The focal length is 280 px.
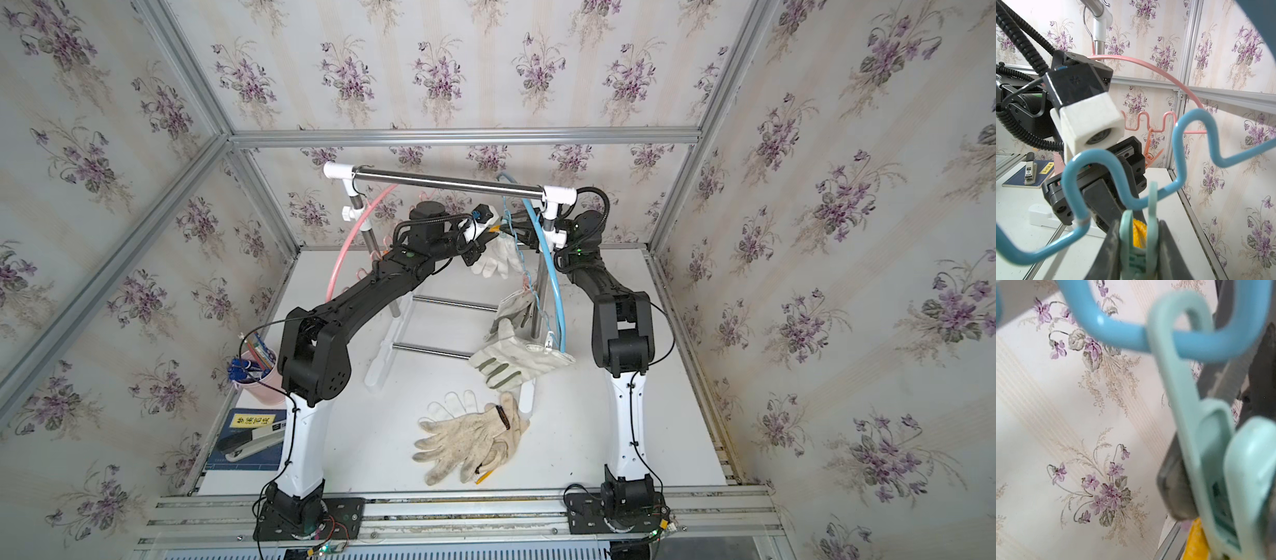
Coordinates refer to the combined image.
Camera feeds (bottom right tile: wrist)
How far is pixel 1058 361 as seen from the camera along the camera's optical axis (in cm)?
36.0

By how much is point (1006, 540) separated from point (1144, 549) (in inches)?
7.78

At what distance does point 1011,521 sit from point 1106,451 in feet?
0.427

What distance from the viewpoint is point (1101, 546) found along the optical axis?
0.393 meters

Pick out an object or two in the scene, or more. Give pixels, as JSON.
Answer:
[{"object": "small green clip", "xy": [1250, 470]}]

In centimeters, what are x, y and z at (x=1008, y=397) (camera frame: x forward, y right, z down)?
(32.8, -12.1, -1.9)

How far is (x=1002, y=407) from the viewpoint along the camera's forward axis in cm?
32.5

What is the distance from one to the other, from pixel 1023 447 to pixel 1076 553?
5.51 inches

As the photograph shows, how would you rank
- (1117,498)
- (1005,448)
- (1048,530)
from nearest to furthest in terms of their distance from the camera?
1. (1005,448)
2. (1048,530)
3. (1117,498)

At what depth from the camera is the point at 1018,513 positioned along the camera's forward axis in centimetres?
33.2

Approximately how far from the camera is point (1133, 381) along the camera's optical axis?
0.429 m

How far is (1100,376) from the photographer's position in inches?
15.56

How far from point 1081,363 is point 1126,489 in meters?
0.172

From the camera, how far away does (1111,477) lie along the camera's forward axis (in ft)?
1.337

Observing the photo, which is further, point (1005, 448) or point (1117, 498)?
point (1117, 498)

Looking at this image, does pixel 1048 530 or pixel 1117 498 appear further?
pixel 1117 498

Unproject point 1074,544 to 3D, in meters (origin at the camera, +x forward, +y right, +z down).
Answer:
(0.370, -0.072, 0.146)

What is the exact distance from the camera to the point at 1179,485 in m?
0.061
